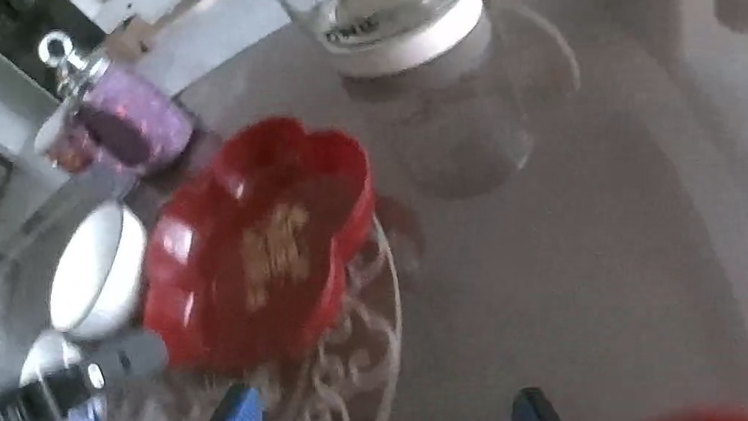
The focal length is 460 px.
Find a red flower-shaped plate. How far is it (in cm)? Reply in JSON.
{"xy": [249, 250], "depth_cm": 30.7}
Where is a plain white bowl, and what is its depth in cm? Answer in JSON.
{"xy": [85, 270], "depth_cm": 35.2}
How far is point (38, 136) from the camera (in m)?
0.370
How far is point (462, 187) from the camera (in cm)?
25.6
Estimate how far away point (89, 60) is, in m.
0.321
